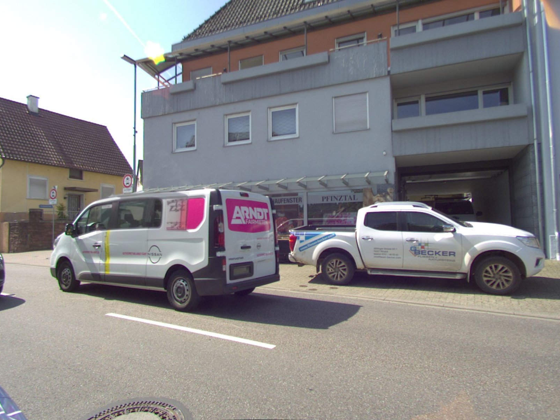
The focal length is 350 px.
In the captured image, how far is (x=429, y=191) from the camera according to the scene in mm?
21375

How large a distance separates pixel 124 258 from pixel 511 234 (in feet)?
23.8

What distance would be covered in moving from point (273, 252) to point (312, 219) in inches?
49.6

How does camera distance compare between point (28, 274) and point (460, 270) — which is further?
point (28, 274)

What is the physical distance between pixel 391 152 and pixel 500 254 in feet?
16.8

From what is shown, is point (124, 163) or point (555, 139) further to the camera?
point (124, 163)

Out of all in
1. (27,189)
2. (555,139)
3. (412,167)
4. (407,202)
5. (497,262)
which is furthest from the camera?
(27,189)

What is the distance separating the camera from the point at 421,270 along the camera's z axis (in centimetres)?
749

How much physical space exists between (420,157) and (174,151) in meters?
9.52

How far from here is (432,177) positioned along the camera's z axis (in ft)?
47.1

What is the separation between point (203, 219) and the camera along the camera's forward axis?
5351 millimetres

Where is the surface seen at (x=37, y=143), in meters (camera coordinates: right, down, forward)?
(-16.37, -4.38, 22.80)

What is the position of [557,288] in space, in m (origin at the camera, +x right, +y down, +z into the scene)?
(5.53, 1.52, 7.26)

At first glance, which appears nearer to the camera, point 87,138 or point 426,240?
point 426,240

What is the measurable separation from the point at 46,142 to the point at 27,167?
3.42 meters

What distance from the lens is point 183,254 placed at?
549 centimetres

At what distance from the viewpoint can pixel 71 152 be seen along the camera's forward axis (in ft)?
79.0

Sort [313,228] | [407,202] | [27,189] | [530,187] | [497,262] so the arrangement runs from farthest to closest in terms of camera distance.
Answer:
[27,189]
[530,187]
[407,202]
[497,262]
[313,228]

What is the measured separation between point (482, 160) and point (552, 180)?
2.63 meters

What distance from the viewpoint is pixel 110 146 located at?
94.9 feet

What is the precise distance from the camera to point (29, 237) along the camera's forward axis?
18.3m

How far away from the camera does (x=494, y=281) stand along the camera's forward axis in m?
6.93

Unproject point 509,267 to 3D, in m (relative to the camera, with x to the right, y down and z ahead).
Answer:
(4.38, 1.07, 6.92)
